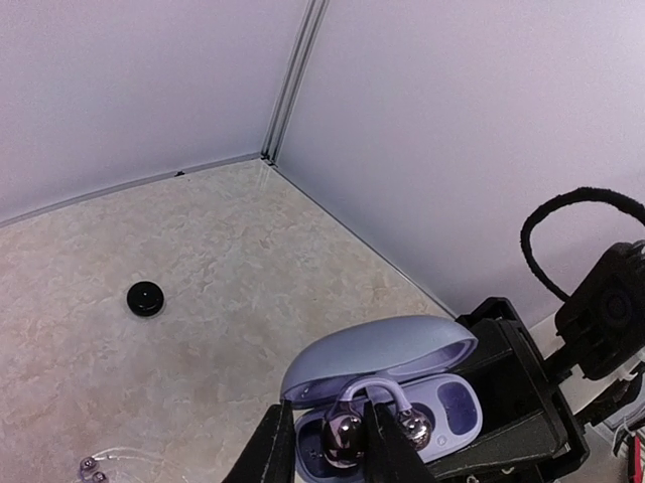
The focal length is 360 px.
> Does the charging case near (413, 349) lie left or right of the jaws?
Confirmed: right.
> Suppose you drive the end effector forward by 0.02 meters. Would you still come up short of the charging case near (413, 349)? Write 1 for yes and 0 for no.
0
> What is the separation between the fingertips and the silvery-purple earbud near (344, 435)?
About 1.3 centimeters straight-line.
